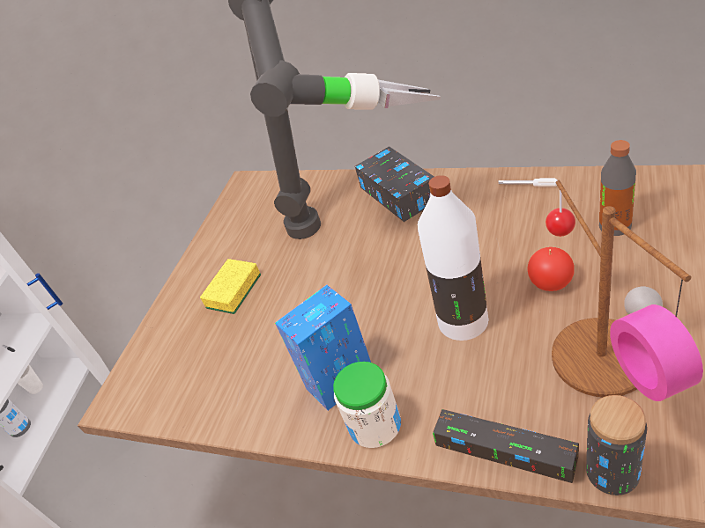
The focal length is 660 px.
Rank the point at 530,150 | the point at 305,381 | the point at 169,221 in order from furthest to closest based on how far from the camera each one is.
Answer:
the point at 169,221
the point at 530,150
the point at 305,381

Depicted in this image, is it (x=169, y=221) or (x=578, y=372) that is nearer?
(x=578, y=372)

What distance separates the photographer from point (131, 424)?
1161mm

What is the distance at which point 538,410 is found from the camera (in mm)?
1002

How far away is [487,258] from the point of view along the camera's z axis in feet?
4.10

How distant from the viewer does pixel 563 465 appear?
2.931ft

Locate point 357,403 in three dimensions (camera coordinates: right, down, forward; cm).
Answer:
(0.7, 19.9, 94.1)

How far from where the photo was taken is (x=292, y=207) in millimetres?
1355

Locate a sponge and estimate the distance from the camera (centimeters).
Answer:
(231, 286), 130.7 centimeters

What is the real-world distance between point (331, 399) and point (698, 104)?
2.05 metres

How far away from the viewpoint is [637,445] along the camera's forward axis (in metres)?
0.80

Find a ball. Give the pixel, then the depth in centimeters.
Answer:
[560, 222], 96.6 centimeters

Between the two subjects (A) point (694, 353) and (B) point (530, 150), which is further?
(B) point (530, 150)

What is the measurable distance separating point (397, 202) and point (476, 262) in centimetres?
36.3

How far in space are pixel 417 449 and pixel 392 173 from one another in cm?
61.9

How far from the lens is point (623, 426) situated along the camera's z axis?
0.80m

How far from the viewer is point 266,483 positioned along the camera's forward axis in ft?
5.66

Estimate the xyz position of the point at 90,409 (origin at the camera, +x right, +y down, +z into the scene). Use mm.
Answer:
(-480, 267, 1207)

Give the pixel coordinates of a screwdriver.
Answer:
(534, 182)

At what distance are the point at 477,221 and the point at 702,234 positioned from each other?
0.41 m

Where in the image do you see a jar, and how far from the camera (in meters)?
[367, 404], 0.940 meters
